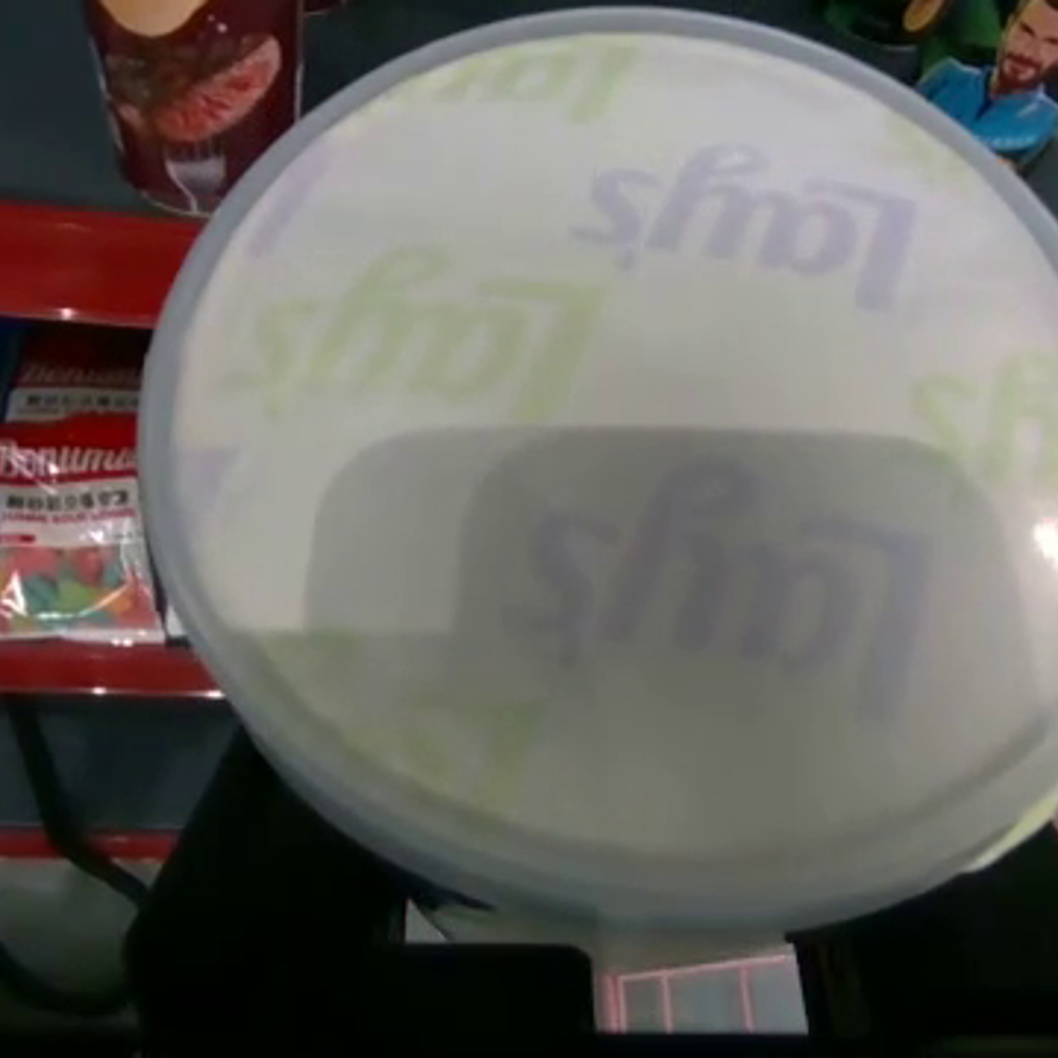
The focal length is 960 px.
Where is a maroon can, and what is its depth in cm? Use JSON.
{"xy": [198, 57], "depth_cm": 27.9}
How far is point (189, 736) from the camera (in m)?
1.062
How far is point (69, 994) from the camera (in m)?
0.998
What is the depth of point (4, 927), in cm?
100.8
